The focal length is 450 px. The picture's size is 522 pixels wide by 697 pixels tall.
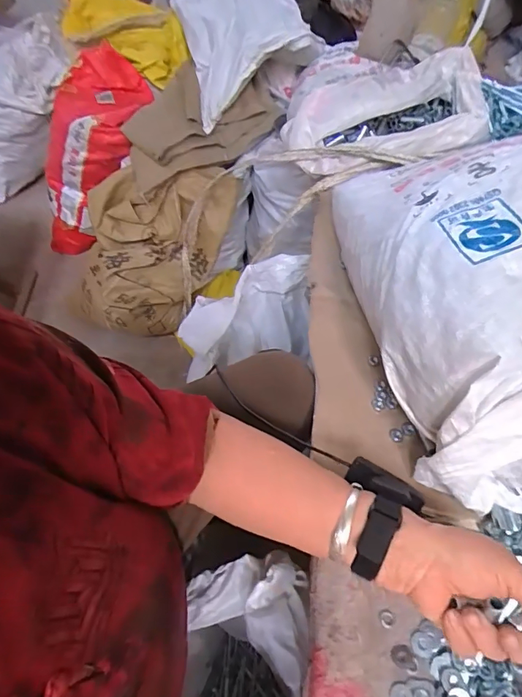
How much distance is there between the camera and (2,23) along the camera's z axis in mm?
1715

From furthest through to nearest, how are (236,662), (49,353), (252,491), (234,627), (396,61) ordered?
(396,61) → (236,662) → (234,627) → (252,491) → (49,353)

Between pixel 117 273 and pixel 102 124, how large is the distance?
327 millimetres

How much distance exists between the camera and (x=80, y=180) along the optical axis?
1.13 m

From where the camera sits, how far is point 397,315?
0.44m

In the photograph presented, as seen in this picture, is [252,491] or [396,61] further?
[396,61]

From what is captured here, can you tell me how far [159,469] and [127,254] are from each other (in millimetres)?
822

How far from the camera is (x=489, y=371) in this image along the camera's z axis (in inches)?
14.36

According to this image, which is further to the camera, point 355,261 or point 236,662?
point 236,662

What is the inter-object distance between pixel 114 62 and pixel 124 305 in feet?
1.82

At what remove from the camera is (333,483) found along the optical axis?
382mm

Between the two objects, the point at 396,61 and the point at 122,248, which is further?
the point at 122,248

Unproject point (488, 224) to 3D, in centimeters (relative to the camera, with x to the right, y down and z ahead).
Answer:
(21.2, -11.6, 41.8)

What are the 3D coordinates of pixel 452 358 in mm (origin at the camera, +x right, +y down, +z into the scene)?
(167, 8, 392)

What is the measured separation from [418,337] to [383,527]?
173 millimetres

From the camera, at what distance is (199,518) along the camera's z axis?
21.04 inches

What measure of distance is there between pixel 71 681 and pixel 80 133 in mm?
1064

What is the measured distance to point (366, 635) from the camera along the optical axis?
403 millimetres

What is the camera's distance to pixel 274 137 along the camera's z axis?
1024 millimetres

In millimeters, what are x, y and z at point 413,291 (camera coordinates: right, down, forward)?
(145, -54, 428)

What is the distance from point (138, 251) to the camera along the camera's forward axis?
1074 mm

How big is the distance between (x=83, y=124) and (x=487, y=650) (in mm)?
1142

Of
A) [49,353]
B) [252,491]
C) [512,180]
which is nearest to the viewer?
[49,353]
